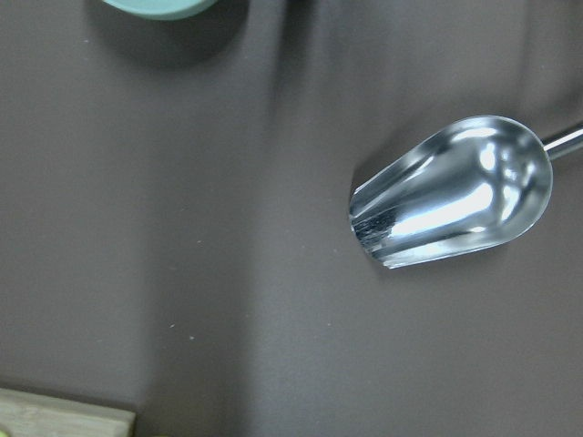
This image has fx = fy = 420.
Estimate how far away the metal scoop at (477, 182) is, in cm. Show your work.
True span ≈ 13.9 cm
Edges: (349, 216), (550, 163)
Apparent span = √((550 − 349)² + (216 − 163)²) = 208 px
Depth = focal length × true span ÷ apparent span = 420 × 13.9 ÷ 208 = 28.1 cm
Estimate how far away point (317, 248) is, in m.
0.335
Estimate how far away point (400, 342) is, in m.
0.339
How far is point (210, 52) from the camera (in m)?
0.326
